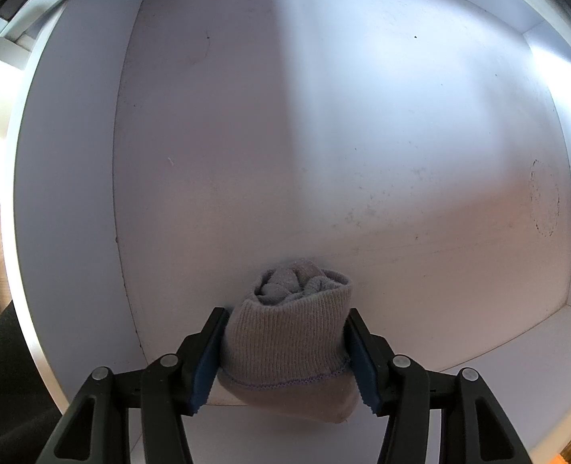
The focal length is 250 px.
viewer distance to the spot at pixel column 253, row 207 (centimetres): 12.4
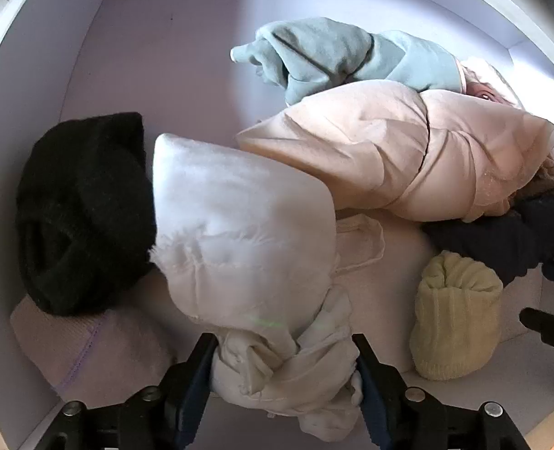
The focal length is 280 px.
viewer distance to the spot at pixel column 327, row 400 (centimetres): 8.9
